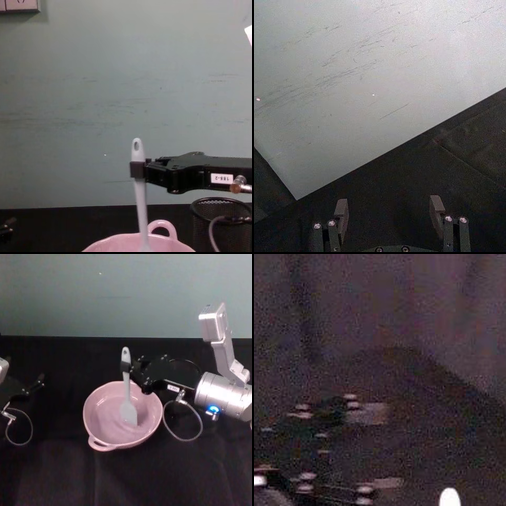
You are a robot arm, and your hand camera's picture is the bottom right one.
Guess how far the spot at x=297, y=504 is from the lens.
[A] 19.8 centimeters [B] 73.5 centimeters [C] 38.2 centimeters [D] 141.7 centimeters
C
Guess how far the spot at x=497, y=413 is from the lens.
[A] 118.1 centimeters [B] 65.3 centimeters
B
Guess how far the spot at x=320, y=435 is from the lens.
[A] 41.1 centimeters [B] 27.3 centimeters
A
